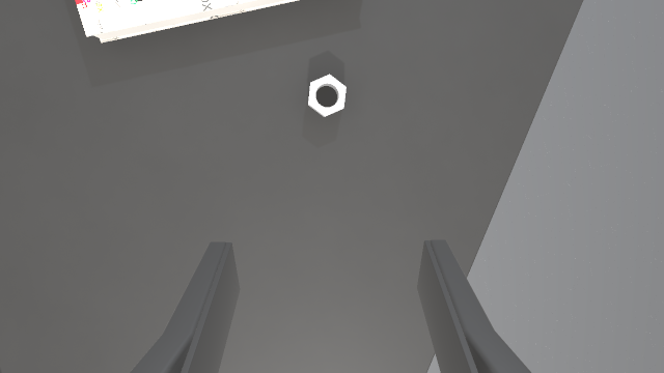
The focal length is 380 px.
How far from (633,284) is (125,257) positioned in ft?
5.347

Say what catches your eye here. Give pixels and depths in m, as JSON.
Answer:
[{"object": "nut", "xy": [332, 84], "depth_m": 0.265}]

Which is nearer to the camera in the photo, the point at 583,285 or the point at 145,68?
the point at 145,68

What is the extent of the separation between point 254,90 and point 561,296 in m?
1.425

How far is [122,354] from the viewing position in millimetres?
298

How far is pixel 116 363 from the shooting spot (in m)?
0.299

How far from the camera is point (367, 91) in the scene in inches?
11.06

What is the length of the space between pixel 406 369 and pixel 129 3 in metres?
0.342

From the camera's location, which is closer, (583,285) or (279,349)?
(279,349)

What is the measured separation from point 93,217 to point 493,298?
4.294 feet

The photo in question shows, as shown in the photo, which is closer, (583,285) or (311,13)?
(311,13)

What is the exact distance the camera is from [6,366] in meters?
0.293

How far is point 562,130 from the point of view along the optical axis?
122.9cm

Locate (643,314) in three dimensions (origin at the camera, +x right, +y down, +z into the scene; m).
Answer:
(1.115, 0.458, 1.348)

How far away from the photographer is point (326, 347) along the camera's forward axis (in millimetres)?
309

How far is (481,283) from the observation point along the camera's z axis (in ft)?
4.230

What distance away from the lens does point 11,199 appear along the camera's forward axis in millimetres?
275

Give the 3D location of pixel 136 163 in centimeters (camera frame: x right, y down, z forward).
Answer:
(-14.4, -1.7, 27.7)
